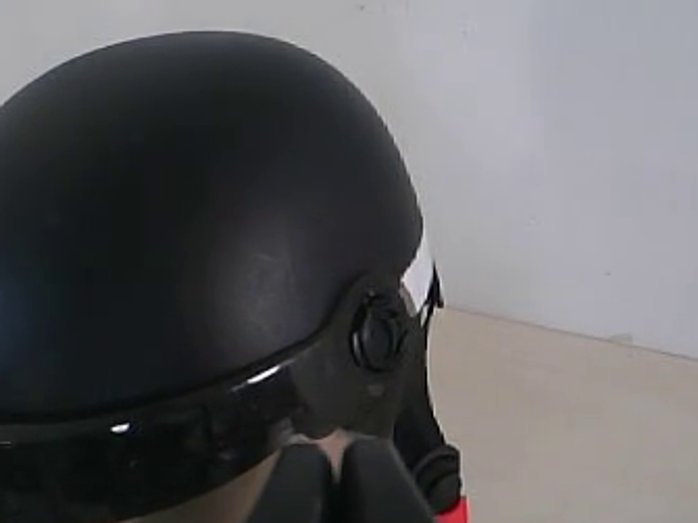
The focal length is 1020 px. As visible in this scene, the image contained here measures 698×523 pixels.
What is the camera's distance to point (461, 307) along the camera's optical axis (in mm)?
953

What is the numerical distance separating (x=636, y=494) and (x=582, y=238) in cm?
21.9

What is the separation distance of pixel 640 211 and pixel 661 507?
0.749ft

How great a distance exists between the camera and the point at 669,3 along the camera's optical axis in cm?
71.5

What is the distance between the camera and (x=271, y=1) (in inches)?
34.88

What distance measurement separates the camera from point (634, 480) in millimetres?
740

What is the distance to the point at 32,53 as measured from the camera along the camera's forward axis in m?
1.074

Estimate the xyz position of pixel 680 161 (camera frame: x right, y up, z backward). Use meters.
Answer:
(0.247, 0.075, -0.770)

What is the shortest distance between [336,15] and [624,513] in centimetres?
45.3

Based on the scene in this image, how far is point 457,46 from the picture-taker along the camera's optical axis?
81.7cm

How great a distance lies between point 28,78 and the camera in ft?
3.601

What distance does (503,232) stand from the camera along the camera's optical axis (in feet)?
2.907

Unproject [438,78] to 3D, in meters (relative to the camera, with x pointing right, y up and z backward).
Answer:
(0.074, 0.151, -0.841)

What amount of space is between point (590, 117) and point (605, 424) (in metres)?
0.236

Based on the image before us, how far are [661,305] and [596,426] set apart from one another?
12.1 centimetres

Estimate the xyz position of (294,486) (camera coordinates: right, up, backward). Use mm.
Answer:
(-5, -22, -102)

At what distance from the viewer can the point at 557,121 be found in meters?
0.806
